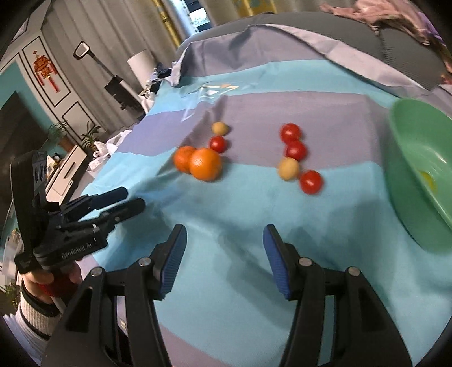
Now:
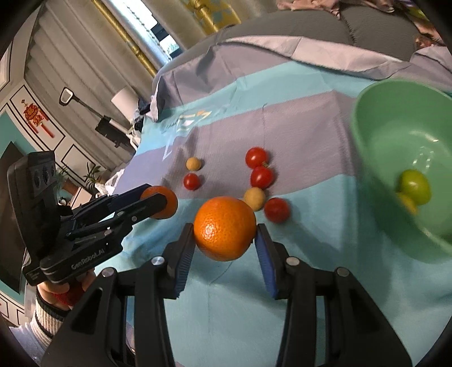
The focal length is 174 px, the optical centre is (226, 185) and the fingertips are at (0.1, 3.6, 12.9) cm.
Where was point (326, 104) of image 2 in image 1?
[357, 103]
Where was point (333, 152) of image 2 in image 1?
[364, 143]
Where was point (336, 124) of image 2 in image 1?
[366, 121]
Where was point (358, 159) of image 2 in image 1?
[386, 153]
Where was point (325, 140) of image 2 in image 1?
[357, 131]
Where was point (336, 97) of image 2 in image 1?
[367, 100]
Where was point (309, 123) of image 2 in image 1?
[342, 115]
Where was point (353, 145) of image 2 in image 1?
[383, 141]
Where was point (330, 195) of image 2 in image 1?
[361, 176]
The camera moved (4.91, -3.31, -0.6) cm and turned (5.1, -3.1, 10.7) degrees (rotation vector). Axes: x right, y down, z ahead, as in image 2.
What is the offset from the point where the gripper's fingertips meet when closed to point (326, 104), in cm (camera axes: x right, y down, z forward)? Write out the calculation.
Match in image 1: (357, 103)
Lens distortion: too large to triangulate
Depth by eye ≈ 20.4 cm
Right of the camera ≈ 14.6 cm
Down from the camera ≈ -11.8 cm
Offset = (right, down, depth) − fingertips = (14.6, -11.8, 20.4) − (0.1, 3.6, 12.9) = (14.5, -15.4, 7.5) cm
Between the fingers? no
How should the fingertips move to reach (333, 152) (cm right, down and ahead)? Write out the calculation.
Match in image 1: (364, 143)
Lens distortion: too large to triangulate
Depth by eye ≈ 15.9 cm
Right of the camera ≈ 11.5 cm
Down from the camera ≈ -3.5 cm
Offset = (right, down, depth) − fingertips = (11.5, -3.5, 15.9) − (0.1, 3.6, 12.9) = (11.4, -7.1, 3.0) cm
Between the fingers? no
